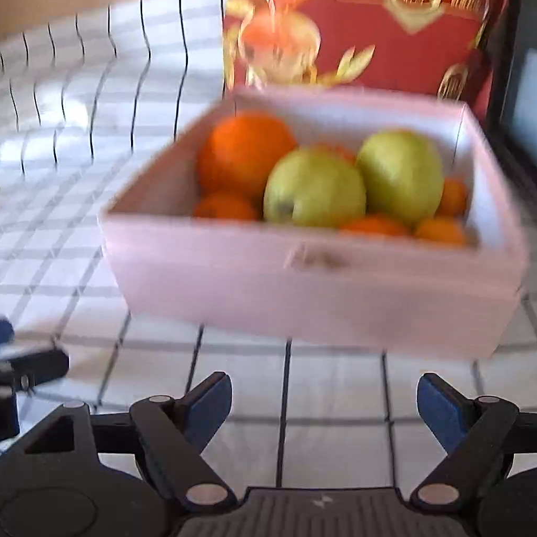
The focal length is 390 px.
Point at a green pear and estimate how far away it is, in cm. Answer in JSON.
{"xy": [311, 189], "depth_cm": 20.6}
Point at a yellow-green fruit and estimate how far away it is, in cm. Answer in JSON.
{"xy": [401, 170], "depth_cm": 22.7}
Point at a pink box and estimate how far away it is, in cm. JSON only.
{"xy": [322, 286], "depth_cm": 17.2}
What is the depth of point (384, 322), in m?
0.18
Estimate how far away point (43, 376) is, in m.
0.15
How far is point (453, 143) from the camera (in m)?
0.30
